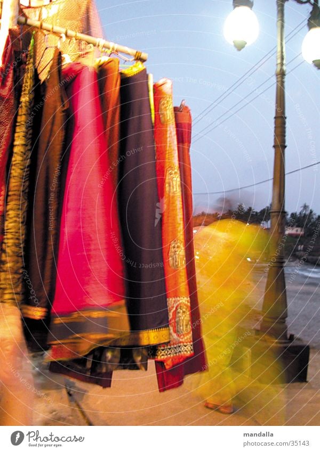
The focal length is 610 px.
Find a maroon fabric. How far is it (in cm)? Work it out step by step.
Location: (185, 181)
Endpoints: (179, 385), (185, 106)
Apparent size = √((185 − 179)² + (385 − 106)²) = 279 px
Real size ≈ 100.3 cm
Depth = focal length × real size / apparent size = 610 × 100.3 / 279 = 219.3 cm
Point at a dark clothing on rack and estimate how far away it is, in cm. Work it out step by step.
Location: (47, 205)
Endpoints: (36, 341), (57, 51)
Apparent size = √((57 − 36)² + (341 − 51)²) = 291 px
Real size ≈ 93.3 cm
Depth = focal length × real size / apparent size = 610 × 93.3 / 291 = 195.6 cm
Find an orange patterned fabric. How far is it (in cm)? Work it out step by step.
Location: (170, 229)
Endpoints: (162, 80), (179, 361)
Apparent size = √((179 − 162)² + (361 − 80)²) = 282 px
Real size ≈ 97.6 cm
Depth = focal length × real size / apparent size = 610 × 97.6 / 282 = 211.1 cm
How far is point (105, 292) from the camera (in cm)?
190.8
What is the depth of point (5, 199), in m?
1.995
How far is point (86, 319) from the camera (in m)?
1.901
